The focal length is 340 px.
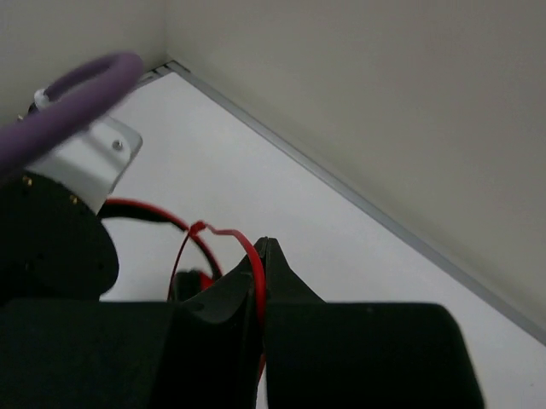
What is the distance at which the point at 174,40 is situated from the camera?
2.174ft

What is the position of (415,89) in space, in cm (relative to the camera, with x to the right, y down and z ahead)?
(18.0, -14.9, 44.2)

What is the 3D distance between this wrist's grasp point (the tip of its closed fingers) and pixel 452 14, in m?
0.368

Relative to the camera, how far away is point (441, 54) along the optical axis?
1.301 ft

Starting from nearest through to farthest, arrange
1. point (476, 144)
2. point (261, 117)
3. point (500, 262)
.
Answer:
1. point (476, 144)
2. point (500, 262)
3. point (261, 117)

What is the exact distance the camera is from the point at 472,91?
0.402m

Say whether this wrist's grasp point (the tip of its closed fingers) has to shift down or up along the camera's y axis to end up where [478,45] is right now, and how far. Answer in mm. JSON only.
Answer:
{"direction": "up", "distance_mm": 194}

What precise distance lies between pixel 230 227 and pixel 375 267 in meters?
0.240

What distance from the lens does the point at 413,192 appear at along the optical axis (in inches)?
21.67

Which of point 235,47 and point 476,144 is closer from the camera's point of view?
point 476,144

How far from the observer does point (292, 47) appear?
20.23 inches

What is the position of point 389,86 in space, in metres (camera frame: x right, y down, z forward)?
(0.151, -0.160, 0.462)

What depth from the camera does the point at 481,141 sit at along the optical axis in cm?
43.3

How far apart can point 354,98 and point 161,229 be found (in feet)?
1.137

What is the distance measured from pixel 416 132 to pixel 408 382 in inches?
19.71

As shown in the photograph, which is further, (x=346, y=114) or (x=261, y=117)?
(x=261, y=117)

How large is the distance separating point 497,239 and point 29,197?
577 millimetres

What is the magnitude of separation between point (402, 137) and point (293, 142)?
0.697 ft

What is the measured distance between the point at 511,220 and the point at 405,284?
0.586ft

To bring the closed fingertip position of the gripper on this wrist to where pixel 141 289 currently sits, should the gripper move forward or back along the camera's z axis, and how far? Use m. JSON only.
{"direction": "forward", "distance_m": 0.285}

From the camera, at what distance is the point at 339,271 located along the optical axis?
51.8 cm

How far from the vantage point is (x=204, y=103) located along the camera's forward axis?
0.646m

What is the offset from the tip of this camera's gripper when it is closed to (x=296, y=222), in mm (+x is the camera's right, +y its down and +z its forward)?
(32, 15, 399)

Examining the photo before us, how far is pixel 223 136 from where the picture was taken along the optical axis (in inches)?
24.11

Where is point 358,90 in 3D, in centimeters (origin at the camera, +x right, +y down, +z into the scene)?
(11.5, -16.4, 49.3)

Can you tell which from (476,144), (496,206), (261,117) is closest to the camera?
(476,144)

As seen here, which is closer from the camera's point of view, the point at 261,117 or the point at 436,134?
the point at 436,134
